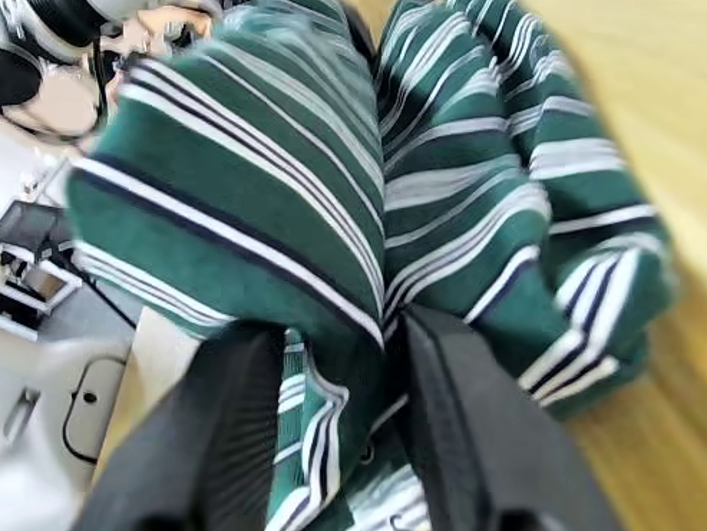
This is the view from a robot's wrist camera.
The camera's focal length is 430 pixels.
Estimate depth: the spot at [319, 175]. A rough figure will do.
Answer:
106 millimeters
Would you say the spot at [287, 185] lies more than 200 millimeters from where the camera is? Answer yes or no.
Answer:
No
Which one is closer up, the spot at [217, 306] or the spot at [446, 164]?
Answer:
The spot at [217, 306]
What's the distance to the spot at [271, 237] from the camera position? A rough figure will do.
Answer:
90 millimeters
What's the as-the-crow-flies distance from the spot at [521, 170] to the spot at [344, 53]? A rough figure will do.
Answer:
79 millimeters
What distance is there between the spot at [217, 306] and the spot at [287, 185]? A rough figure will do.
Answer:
31 millimeters
